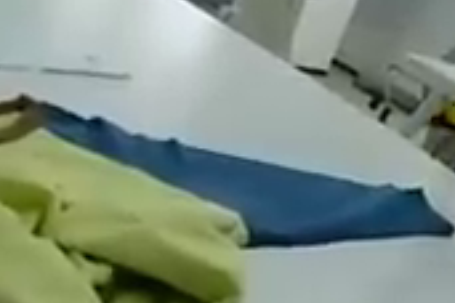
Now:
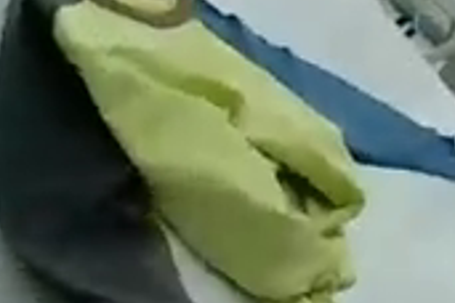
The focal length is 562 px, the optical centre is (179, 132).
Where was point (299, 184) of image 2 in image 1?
[153, 288]
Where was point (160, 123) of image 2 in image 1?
out of view
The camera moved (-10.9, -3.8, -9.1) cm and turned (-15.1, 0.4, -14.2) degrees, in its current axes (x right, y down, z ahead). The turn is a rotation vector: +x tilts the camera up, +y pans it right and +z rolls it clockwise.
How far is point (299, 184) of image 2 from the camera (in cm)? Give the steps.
Match in image 1: (153, 288)
Lens distortion: small
Without the rotation = (153, 288) rotated by (15.1, -0.4, 14.2) degrees = (132, 126)
Shift in x = 132 - 299 = -167 px
Pixels from centre = 132 - 179 = -47 px
Depth = (focal length * move right - pixels from centre * move ahead) / shift = (562 * (-10.9) - (-47) * (-9.1)) / (-167) = (-6125.8 - 427.7) / (-167) = -6553.5 / (-167) = 39.2 cm
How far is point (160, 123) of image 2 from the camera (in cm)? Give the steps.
Match in image 1: out of view, so can't triangulate
Estimated depth ~ 32.6 cm
